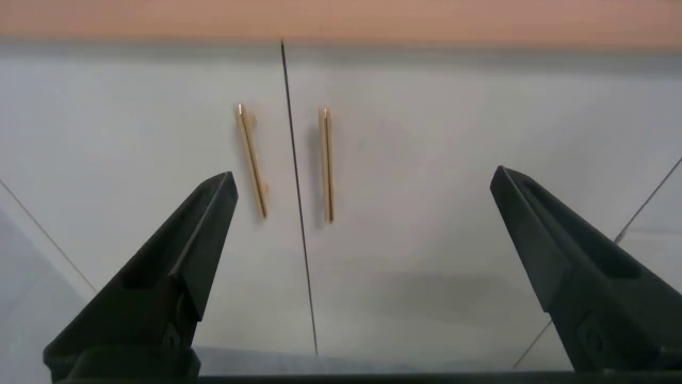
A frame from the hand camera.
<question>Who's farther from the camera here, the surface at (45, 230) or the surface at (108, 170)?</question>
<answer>surface at (45, 230)</answer>
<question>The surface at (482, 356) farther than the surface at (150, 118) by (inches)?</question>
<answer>12.8</answer>
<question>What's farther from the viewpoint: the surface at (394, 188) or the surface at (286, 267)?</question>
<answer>surface at (286, 267)</answer>
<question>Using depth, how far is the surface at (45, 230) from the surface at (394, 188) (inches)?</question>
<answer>18.8</answer>
